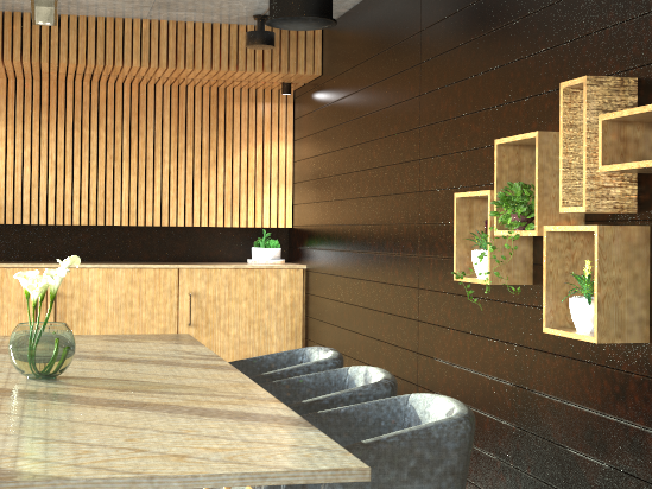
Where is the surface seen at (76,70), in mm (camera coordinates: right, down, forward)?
(-2367, -1651, 9868)

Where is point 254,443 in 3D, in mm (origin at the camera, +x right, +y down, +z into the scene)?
(-223, 620, 3300)

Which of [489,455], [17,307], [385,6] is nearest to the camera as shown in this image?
[489,455]

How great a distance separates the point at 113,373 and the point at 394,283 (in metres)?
3.23

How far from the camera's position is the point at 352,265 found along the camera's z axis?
28.8ft

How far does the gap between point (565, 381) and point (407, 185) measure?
8.39 ft

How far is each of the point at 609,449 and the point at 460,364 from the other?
1.77m

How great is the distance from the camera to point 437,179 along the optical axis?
688cm

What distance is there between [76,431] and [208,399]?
79 cm

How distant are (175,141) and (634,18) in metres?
6.60

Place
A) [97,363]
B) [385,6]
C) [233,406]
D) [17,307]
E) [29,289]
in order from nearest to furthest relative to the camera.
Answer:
1. [233,406]
2. [29,289]
3. [97,363]
4. [385,6]
5. [17,307]

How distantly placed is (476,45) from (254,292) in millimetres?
4529

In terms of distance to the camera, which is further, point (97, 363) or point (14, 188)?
point (14, 188)

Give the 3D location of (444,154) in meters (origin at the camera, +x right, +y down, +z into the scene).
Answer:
(0.76, -0.58, 6.80)

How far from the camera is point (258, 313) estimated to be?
10191 mm

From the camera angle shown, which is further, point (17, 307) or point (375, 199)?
point (17, 307)

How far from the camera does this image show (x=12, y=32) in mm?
9342

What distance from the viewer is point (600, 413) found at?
4.90m

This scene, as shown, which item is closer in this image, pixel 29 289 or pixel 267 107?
pixel 29 289

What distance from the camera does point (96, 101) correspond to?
1036 cm

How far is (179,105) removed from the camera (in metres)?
10.6

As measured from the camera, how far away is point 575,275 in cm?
475

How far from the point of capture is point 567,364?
17.0 feet
